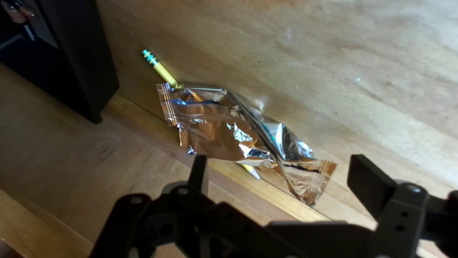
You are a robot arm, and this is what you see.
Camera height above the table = 13 centimeters.
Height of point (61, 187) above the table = 12 centimeters.
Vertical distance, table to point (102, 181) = 9 centimeters.
